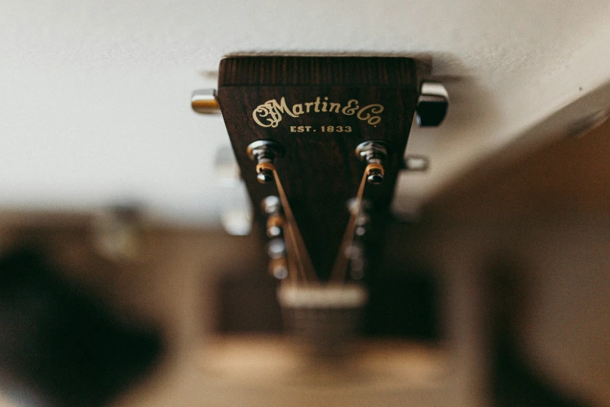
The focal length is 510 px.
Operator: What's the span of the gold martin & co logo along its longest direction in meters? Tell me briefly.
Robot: It's about 0.049 metres long.
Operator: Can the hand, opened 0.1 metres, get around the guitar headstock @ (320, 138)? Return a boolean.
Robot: true
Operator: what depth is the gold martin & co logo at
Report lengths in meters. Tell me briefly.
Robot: I'd say 0.193 metres.
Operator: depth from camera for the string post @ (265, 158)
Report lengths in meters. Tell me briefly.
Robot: Roughly 0.208 metres from the viewpoint.
